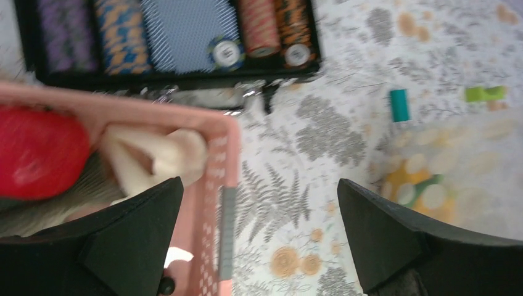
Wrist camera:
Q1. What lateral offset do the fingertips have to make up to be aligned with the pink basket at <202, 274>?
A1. 6 cm left

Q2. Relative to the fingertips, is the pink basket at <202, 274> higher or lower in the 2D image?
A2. lower

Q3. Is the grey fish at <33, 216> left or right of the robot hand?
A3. left

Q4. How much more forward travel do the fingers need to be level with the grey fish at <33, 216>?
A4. 2 cm

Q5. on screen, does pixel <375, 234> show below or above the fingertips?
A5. below

